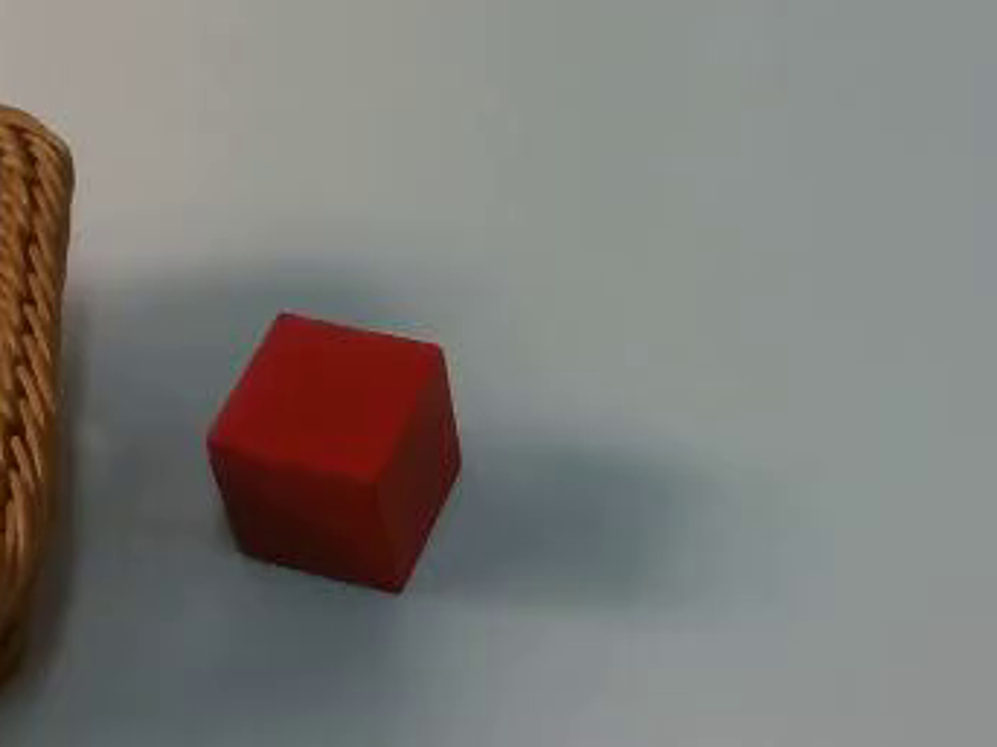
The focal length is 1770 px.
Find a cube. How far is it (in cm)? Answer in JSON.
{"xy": [338, 449], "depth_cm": 45.6}
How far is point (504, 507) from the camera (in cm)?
50.5
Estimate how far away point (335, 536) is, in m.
0.47
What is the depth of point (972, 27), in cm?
63.3
